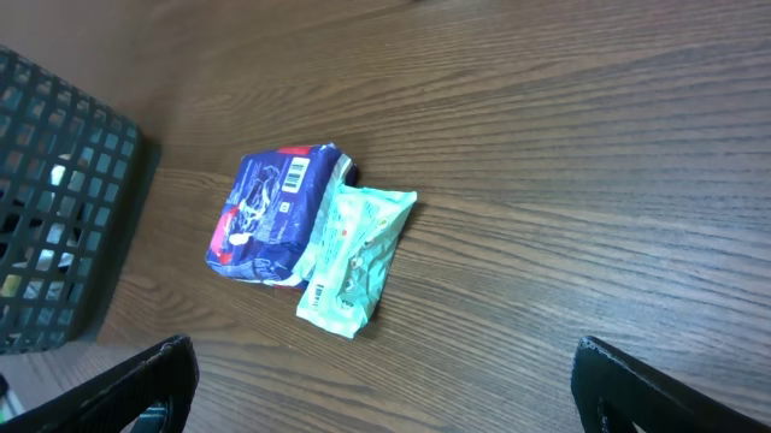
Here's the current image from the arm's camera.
If this photo were rotated a quarter turn clockwise, which part would the purple packet at [266, 238] end up in, top or bottom?

top

If you guide a person sharing the camera's view toward the basket at [76, 168] by clock directions, with 12 straight ahead, is it closer to 9 o'clock or 3 o'clock?

9 o'clock

